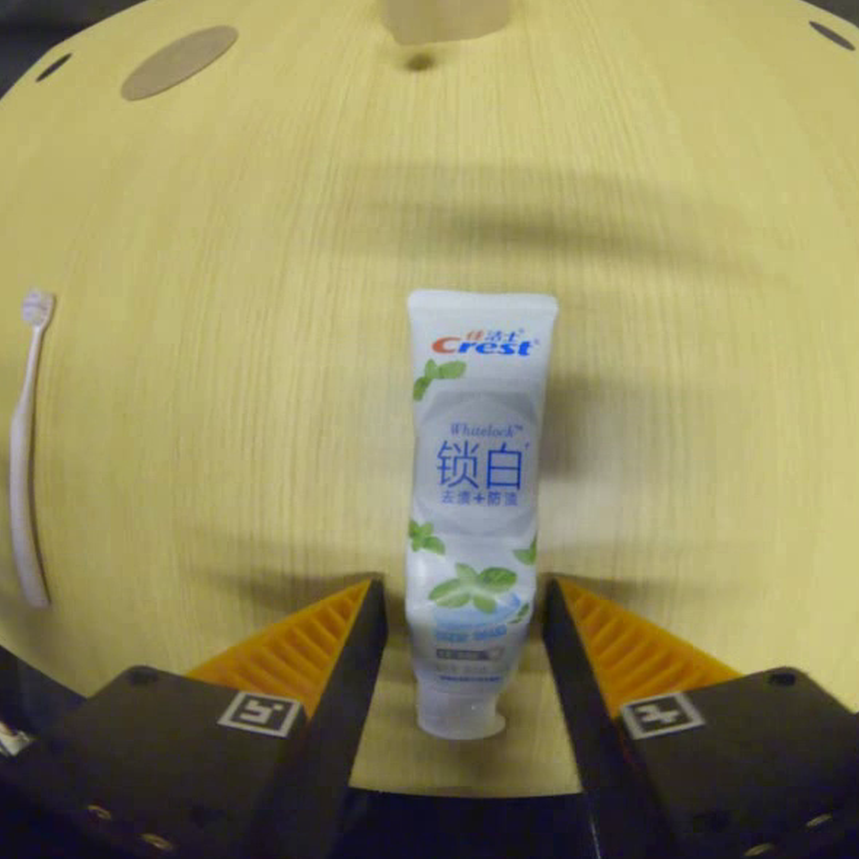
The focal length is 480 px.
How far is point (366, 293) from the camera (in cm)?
14.3
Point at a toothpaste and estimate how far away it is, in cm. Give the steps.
Pixel: (472, 494)
Opposite edges: (410, 515), (536, 515)
Size in the image = 536 - 410 = 126 px
Real size ≈ 2.9 cm
Distance from the camera = focal length · real size / size in the image = 480 · 2.9 / 126 = 11.0 cm
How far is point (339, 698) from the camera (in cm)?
8.2
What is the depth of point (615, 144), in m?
0.148
